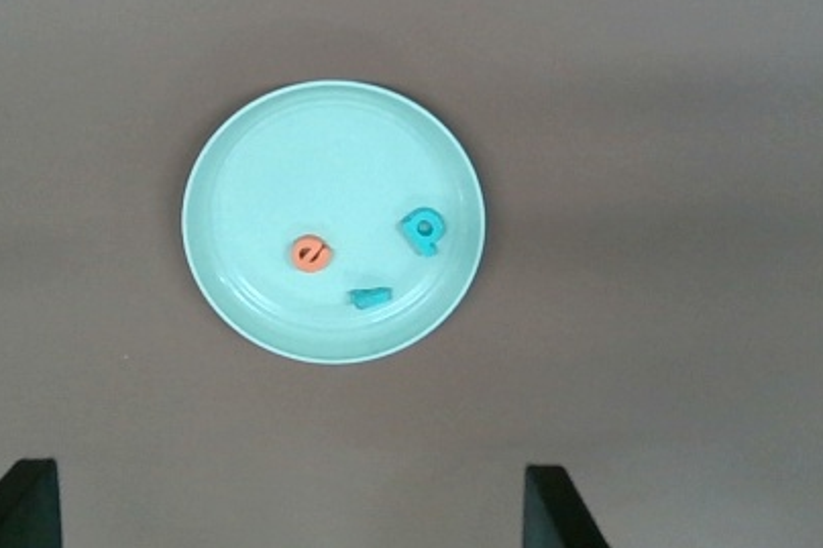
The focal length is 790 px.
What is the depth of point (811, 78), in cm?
51.3
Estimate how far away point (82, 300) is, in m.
0.561
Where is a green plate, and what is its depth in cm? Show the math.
Position in the image: (288, 172)
Opposite edges: (182, 222), (485, 222)
Size in the image = 485 - 182 = 303 px
Real size ~ 19.9 cm
Distance = focal length * real size / size in the image = 790 * 19.9 / 303 = 51.9 cm
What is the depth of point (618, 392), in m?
0.586
